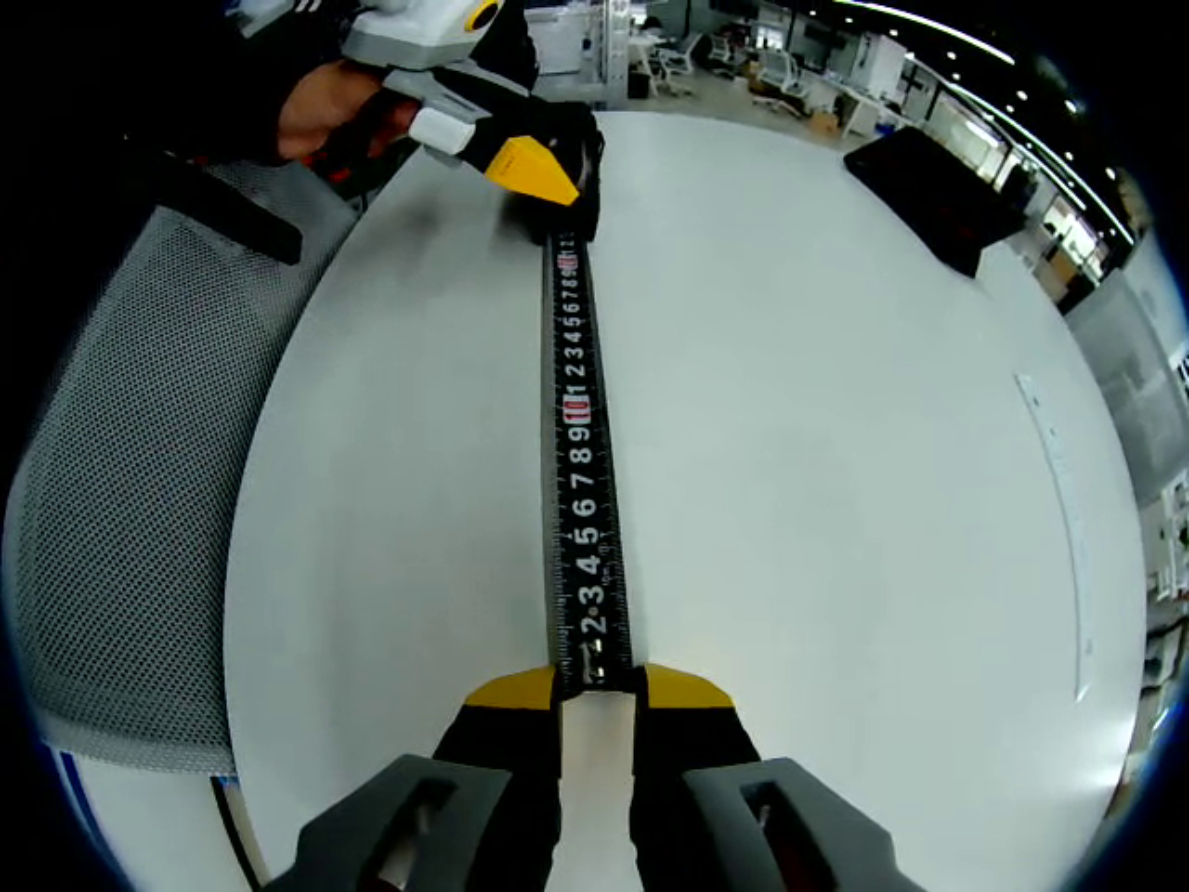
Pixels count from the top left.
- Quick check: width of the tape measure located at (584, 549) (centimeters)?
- The tape measure located at (584, 549): about 2.4 centimeters.
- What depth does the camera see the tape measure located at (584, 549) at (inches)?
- About 4.9 inches from the camera.
